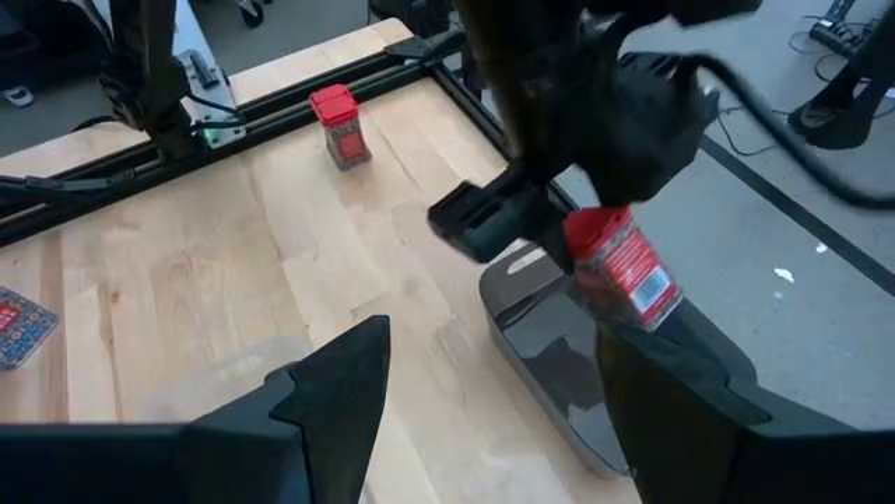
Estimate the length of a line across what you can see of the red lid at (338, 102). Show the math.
Real size ≈ 4.6 cm
Endpoints: (315, 111), (353, 98)
Size in pixels = √((353 − 315)² + (111 − 98)²) = 40 px
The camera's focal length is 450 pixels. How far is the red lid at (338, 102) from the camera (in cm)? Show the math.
Depth = focal length × real size ÷ size in pixels = 450 × 4.6 ÷ 40 = 51.8 cm
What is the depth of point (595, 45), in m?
0.220
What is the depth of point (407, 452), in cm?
39.1
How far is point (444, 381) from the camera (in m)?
0.424
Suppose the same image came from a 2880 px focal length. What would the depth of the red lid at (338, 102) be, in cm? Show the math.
Depth = focal length × real size ÷ size in pixels = 2880 × 4.6 ÷ 40 = 331.2 cm
